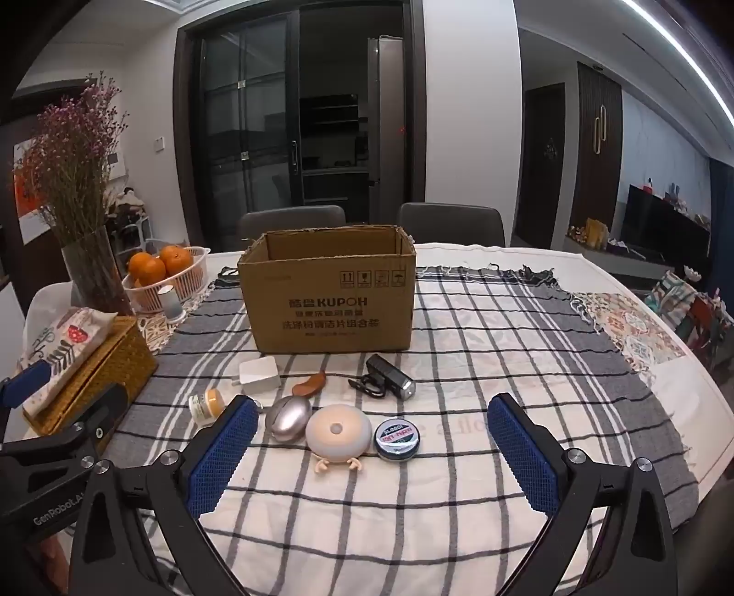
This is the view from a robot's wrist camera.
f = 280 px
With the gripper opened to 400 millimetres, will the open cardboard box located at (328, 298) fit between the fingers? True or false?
true
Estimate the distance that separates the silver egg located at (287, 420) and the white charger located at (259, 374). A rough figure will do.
approximately 91 millimetres
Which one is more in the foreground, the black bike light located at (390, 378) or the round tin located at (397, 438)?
the round tin
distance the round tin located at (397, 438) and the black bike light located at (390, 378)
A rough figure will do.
approximately 83 millimetres
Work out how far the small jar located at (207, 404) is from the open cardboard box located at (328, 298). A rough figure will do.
approximately 204 millimetres
